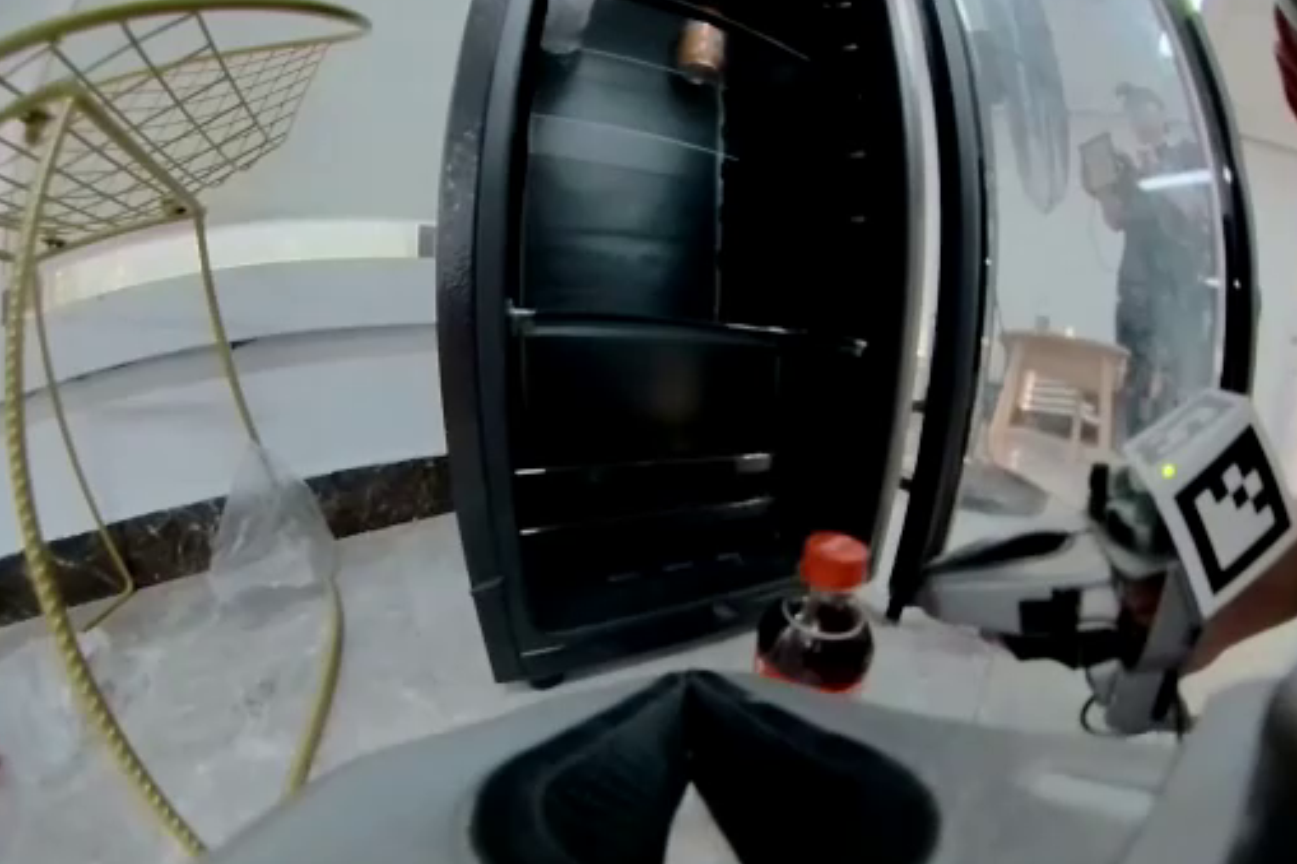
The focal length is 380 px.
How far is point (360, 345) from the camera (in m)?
0.439
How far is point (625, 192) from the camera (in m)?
0.451
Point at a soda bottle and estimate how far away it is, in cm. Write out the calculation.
Location: (816, 618)
Edge pixels: (765, 611), (865, 611)
Size in pixels = 865 - 765 = 100 px
True size ~ 4.7 cm
Depth = focal length * true size / size in pixels = 380 * 4.7 / 100 = 17.9 cm
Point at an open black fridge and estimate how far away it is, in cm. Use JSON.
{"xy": [681, 268], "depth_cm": 51.4}
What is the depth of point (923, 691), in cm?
25.1
